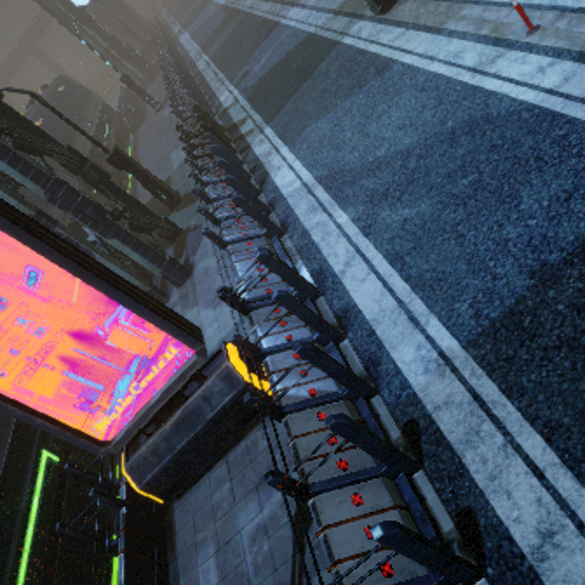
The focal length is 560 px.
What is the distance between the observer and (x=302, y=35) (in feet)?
58.0

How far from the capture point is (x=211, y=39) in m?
30.3

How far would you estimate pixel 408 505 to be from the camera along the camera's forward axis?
5.34 m

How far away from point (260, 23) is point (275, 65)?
6558mm

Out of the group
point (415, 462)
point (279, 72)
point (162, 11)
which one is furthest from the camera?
point (162, 11)

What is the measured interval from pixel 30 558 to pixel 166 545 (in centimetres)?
188

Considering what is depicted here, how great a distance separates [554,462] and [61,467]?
778cm

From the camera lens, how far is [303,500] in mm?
5455

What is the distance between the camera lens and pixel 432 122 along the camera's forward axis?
9226 mm

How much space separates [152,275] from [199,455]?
8.30m

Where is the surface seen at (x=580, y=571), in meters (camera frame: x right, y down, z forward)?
(2.14, 2.09, 4.20)

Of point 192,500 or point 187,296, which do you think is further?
point 187,296

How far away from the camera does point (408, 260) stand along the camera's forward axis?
7702 millimetres

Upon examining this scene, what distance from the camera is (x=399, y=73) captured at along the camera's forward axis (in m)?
11.1

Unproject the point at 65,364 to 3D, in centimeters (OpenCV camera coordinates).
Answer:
(-479, 153, 1147)

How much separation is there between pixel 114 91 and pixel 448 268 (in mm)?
74999

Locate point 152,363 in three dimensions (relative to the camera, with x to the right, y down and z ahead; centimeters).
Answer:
(-301, 151, 1172)

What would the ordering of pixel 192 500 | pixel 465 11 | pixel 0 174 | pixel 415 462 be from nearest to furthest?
pixel 415 462 → pixel 192 500 → pixel 465 11 → pixel 0 174

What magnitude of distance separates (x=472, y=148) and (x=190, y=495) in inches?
257

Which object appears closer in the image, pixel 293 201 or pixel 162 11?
pixel 293 201

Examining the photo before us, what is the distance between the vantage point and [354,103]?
39.1ft

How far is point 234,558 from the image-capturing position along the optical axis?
22.6 feet

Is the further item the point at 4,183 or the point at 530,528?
the point at 4,183
